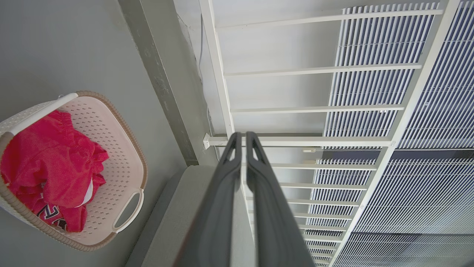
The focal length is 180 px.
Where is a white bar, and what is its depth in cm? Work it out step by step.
Location: (409, 66)
Edges: (224, 75), (421, 65)
Size in pixels = √((421 − 224)² + (75 − 65)²) = 197 px
Real size ≈ 76.5 cm
Depth = focal length × real size ÷ size in pixels = 180 × 76.5 ÷ 197 = 69.9 cm
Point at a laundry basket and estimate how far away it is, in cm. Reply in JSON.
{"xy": [97, 121], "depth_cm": 40.8}
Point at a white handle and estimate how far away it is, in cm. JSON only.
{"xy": [117, 229], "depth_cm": 37.6}
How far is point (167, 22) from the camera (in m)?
0.699
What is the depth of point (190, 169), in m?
0.752
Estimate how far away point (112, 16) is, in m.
0.531
